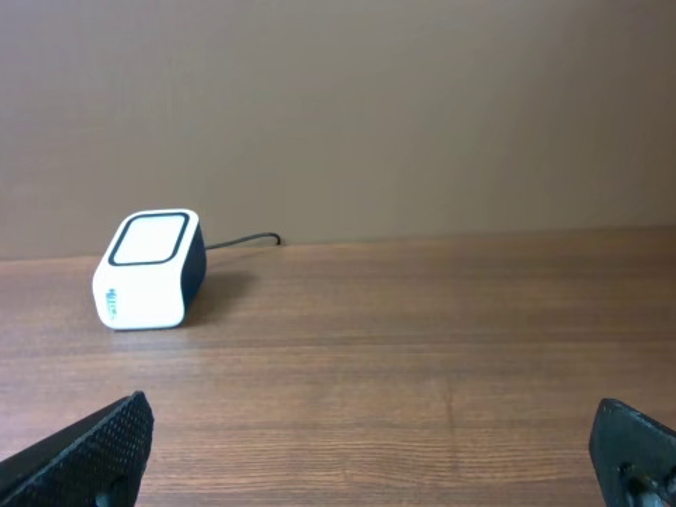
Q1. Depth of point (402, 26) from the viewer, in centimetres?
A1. 52.2 centimetres

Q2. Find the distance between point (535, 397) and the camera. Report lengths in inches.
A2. 13.5 inches

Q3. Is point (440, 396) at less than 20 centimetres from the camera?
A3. No

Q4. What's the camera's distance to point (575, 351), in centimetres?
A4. 38.7 centimetres

